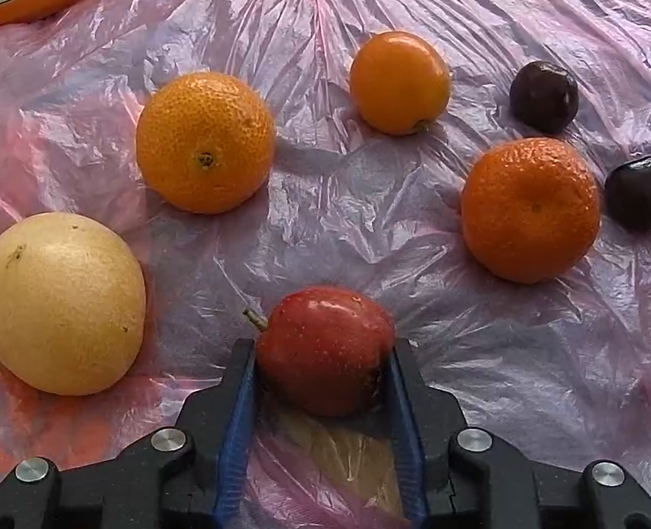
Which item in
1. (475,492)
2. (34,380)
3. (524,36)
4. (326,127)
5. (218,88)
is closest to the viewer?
(475,492)

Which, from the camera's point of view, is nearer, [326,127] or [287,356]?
[287,356]

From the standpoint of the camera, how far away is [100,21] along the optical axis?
189mm

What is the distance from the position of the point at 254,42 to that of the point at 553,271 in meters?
0.15

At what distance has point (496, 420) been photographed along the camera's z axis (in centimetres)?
11.0

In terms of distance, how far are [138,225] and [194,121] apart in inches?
1.51

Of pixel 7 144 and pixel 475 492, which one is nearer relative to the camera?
pixel 475 492

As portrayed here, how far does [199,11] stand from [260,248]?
136mm

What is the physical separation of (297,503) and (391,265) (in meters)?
0.07

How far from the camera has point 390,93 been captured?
0.489 feet

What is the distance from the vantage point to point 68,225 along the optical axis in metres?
0.10

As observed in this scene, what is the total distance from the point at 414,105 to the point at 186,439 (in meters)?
0.13

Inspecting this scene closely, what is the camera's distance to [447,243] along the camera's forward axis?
13.8 centimetres

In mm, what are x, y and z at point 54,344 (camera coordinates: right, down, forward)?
(-66, 21, 98)

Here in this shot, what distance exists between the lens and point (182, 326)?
4.85 inches

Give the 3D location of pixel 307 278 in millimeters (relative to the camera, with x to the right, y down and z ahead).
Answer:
(-5, 4, 129)

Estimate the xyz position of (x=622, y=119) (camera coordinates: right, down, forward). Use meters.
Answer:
(0.132, -0.062, 0.165)

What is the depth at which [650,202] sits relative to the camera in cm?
13.6

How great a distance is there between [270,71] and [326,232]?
0.08 m

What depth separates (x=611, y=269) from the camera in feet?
0.44

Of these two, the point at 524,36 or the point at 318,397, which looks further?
the point at 524,36

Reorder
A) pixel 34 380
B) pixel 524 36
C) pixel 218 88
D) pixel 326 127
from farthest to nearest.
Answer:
pixel 524 36 > pixel 326 127 > pixel 218 88 > pixel 34 380

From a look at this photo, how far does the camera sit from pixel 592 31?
0.626 feet
